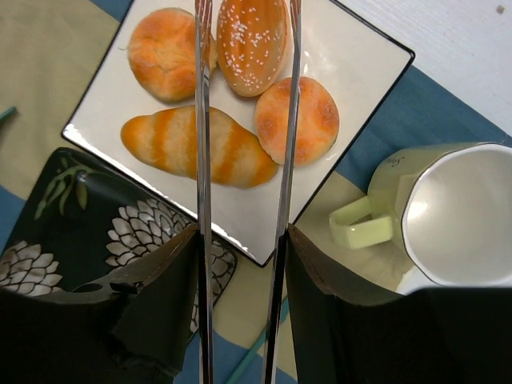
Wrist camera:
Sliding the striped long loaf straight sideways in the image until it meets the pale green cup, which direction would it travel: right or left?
Right

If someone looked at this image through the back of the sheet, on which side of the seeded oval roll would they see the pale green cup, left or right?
Left

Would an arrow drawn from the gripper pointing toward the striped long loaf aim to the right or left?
Left

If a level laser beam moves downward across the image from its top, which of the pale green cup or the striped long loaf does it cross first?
The striped long loaf

